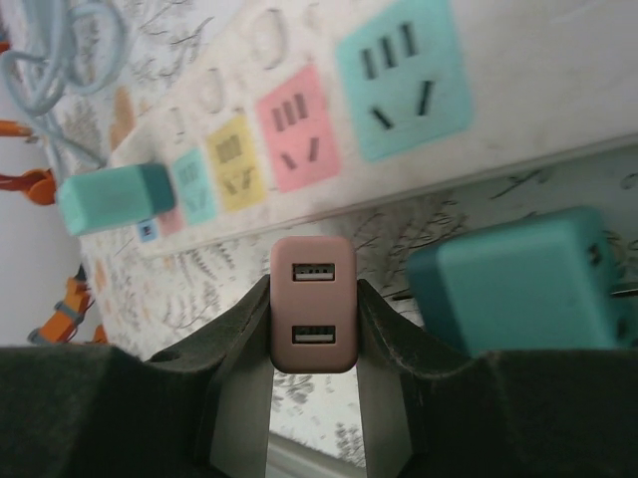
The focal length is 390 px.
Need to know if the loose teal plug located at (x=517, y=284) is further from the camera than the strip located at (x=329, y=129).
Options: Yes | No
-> No
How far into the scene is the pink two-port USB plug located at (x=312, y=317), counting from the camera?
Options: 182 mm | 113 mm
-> 113 mm
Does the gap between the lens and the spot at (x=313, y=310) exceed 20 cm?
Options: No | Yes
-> No
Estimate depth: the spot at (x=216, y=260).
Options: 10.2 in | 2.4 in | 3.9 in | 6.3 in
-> 10.2 in
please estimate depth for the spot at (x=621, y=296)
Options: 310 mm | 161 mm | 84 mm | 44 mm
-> 84 mm
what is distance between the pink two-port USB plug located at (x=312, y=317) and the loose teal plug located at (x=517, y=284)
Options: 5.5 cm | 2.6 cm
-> 5.5 cm
